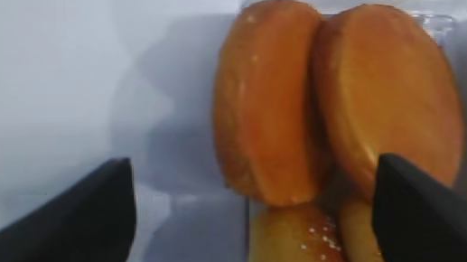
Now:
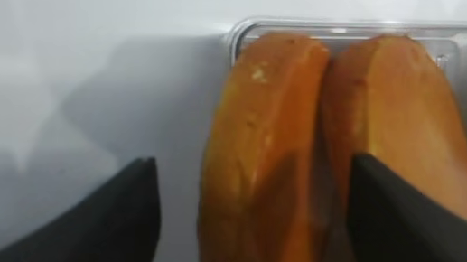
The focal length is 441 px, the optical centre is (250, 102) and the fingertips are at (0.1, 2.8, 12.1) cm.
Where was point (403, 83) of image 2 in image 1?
[381, 38]
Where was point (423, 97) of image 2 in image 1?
[406, 52]
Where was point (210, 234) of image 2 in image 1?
[217, 123]
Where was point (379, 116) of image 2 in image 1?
[353, 57]
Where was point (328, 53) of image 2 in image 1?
[319, 17]
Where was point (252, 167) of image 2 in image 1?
[241, 75]
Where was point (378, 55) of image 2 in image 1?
[357, 15]
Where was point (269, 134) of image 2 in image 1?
[255, 53]
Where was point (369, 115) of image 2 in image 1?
[342, 54]
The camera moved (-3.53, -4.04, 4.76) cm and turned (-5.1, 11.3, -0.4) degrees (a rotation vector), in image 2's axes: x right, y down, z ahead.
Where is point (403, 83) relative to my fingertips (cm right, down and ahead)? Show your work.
Match in image 1: (381, 38)
Lens distortion: small
Corrected for the turn = (381, 38) rotated by (5.1, -11.3, 0.4) degrees = (292, 1)
Disparity in x = 292 - 403 = -111 px
Pixels from centre = 292 - 250 = 42 px
Depth = (focal length * move right - pixels from centre * move ahead) / disparity = (441 * (-3.53) - 42 * 4.76) / (-111) = (-1556.73 - 199.92) / (-111) = -1756.65 / (-111) = 15.8 cm
Right of the camera = (x - centre x) * depth / focal length = (403 - 250) * 15.8 / 441 = 5.5 cm
Down from the camera = (y - centre y) * depth / focal length = (83 - 102) * 15.8 / 441 = -0.7 cm
Offset = (right, down, depth) - fingertips = (5.5, -0.7, 15.8) - (0.1, 2.8, 12.1) = (5.4, -3.5, 3.7) cm
Would the fingertips close on that exact spot? no
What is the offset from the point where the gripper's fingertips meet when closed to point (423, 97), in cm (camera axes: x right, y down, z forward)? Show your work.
Match in image 1: (406, 52)
Lens distortion: small
Corrected for the turn = (406, 52) rotated by (5.1, -11.3, 0.4) degrees = (315, 16)
Disparity in x = 315 - 423 = -108 px
Pixels from centre = 315 - 250 = 65 px
Depth = (focal length * move right - pixels from centre * move ahead) / disparity = (441 * (-3.53) - 65 * 4.76) / (-108) = (-1556.73 - 309.4) / (-108) = -1866.13 / (-108) = 17.3 cm
Right of the camera = (x - centre x) * depth / focal length = (423 - 250) * 17.3 / 441 = 6.8 cm
Down from the camera = (y - centre y) * depth / focal length = (97 - 102) * 17.3 / 441 = -0.2 cm
Offset = (right, down, depth) - fingertips = (6.8, -0.2, 17.3) - (0.1, 2.8, 12.1) = (6.7, -3.0, 5.2) cm
Would the fingertips close on that exact spot? no
